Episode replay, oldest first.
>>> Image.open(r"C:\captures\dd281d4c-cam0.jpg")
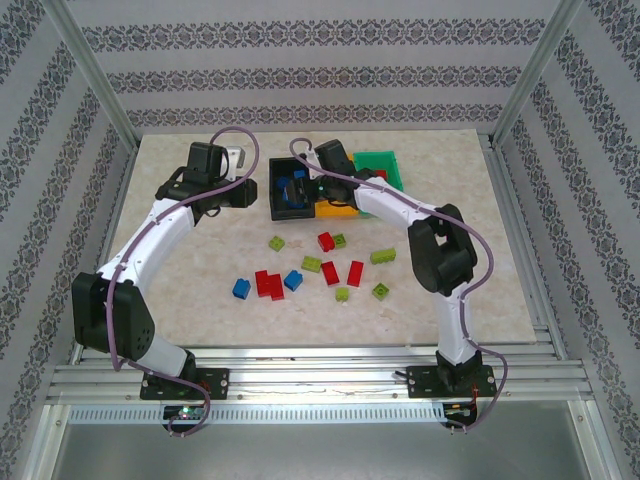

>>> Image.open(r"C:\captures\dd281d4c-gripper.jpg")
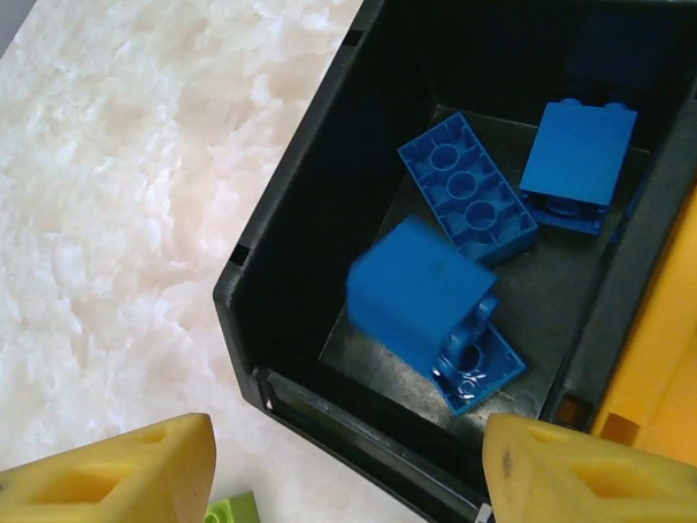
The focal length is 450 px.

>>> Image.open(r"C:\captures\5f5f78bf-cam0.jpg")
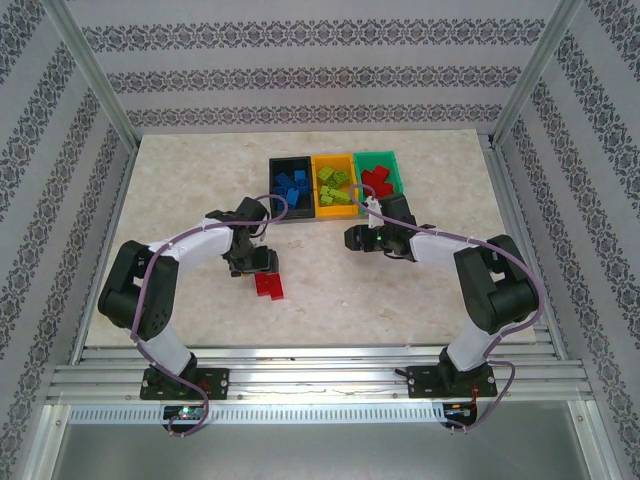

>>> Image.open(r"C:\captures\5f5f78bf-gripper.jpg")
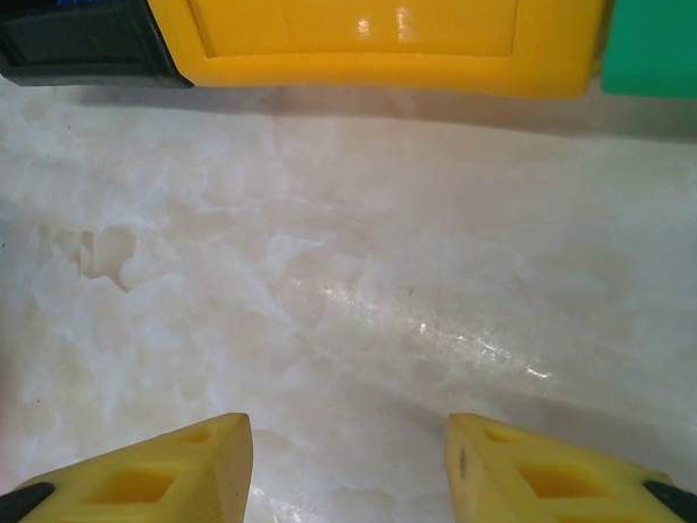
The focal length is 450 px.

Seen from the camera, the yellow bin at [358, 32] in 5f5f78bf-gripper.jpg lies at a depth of 11.1 centimeters.
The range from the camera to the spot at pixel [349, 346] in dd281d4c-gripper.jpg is 21.5 centimeters.
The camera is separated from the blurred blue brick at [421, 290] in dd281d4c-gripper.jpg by 15.1 centimeters.
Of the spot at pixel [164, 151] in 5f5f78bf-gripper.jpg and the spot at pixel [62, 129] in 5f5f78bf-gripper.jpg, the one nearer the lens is the spot at pixel [164, 151] in 5f5f78bf-gripper.jpg.
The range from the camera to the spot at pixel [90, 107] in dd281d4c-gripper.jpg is 35.7 centimeters.
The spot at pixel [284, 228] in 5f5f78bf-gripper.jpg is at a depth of 15.8 centimeters.
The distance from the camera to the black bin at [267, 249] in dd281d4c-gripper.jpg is 16.1 centimeters.
